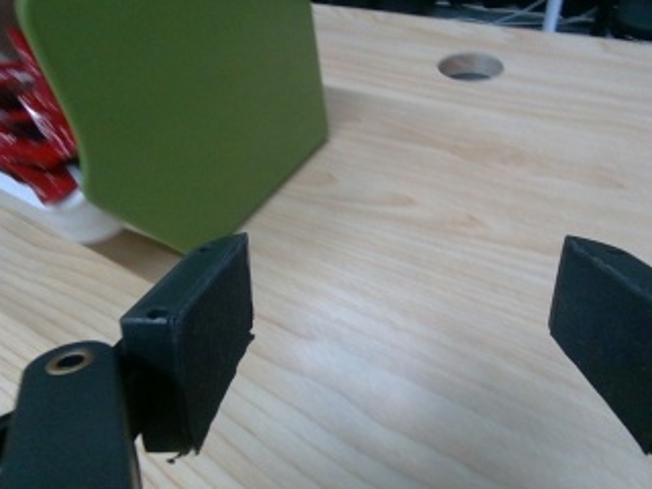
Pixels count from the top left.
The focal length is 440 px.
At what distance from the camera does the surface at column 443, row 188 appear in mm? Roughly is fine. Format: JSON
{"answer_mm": 240}

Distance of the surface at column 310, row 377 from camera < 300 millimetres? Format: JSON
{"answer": true}

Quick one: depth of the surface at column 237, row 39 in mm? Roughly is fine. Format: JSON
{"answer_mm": 193}

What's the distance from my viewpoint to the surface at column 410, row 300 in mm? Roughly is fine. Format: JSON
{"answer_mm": 192}

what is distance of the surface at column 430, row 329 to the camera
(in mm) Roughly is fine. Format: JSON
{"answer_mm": 181}

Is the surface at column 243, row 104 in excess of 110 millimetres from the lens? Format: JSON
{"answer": true}

